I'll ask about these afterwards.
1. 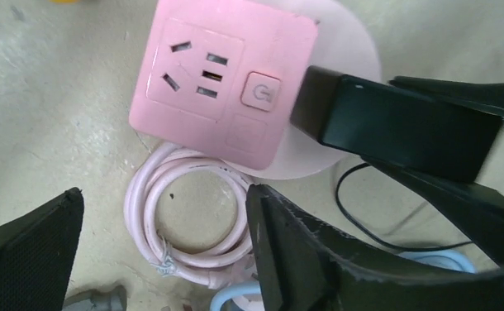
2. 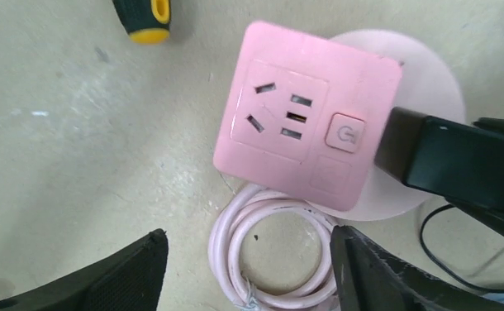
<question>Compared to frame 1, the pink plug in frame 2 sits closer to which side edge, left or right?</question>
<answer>Right</answer>
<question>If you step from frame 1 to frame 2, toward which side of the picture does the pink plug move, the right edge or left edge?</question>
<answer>Right edge</answer>
